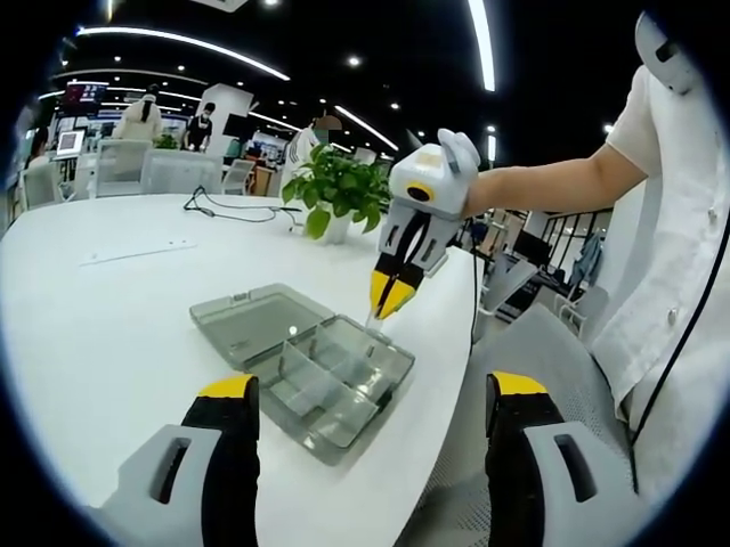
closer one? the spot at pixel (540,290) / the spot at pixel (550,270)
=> Between the spot at pixel (540,290) and the spot at pixel (550,270), the one more in the foreground is the spot at pixel (540,290).
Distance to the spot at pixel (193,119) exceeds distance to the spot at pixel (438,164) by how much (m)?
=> Measured from the camera, the spot at pixel (193,119) sits behind the spot at pixel (438,164) by 2.18 metres.
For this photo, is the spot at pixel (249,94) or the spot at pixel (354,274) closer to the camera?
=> Depth-wise, of the spot at pixel (249,94) and the spot at pixel (354,274), the nearer is the spot at pixel (354,274).
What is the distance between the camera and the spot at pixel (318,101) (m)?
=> The spot at pixel (318,101) has a depth from the camera of 4.13 metres.
